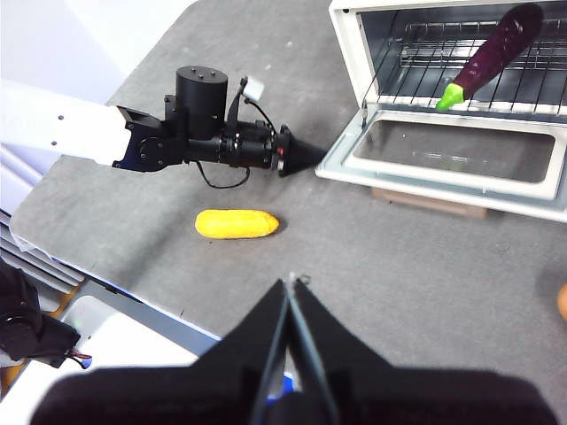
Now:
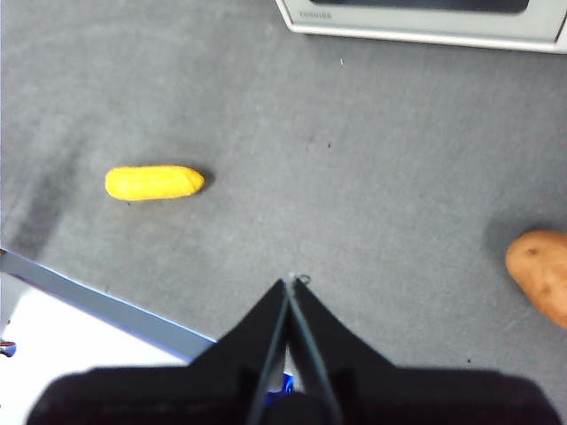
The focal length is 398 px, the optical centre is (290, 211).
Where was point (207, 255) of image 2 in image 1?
hidden
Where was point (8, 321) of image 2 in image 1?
[89, 337]
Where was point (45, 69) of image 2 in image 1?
hidden
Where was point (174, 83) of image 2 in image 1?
hidden
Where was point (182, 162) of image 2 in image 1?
[262, 209]
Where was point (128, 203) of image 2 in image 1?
[210, 241]
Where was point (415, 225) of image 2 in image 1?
[471, 271]
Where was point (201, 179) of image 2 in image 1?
[277, 222]
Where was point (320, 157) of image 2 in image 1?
[382, 210]
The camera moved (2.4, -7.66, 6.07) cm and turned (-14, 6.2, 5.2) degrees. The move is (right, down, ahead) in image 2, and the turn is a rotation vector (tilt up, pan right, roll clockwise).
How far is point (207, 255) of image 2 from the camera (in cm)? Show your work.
In image 1: hidden, so can't triangulate
Depth by eye: about 47.8 cm
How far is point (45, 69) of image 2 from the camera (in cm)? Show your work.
In image 1: hidden, so can't triangulate
Depth by eye: about 66.8 cm
